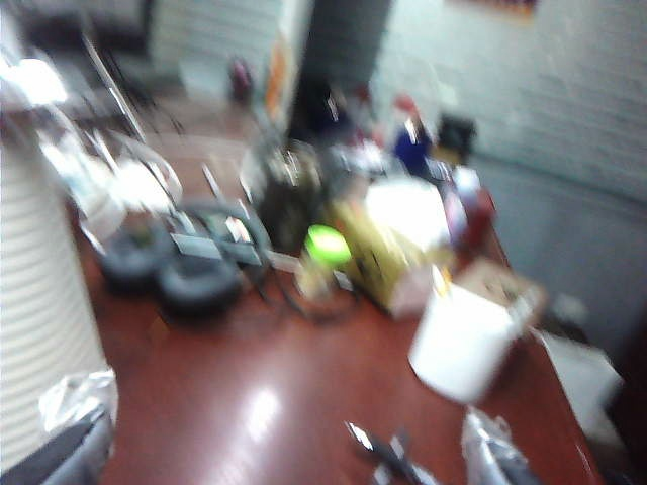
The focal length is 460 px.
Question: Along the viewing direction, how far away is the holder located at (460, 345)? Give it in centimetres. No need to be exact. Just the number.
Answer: 47

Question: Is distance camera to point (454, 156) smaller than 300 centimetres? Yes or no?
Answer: Yes

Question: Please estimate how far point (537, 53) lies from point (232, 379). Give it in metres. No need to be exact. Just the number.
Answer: 1.52

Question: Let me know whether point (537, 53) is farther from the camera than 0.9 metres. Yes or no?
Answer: Yes

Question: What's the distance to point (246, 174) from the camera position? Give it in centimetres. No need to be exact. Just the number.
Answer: 95

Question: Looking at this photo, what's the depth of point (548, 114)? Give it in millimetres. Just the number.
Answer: 1573

